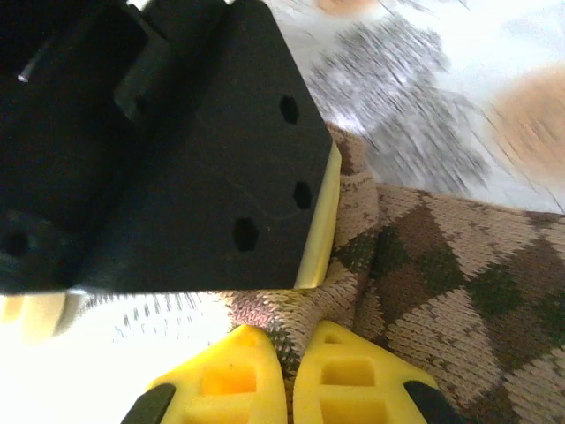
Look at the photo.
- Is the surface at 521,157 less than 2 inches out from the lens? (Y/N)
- N.
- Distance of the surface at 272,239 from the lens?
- 2.4 inches.
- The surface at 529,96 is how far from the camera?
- 4.5 inches.
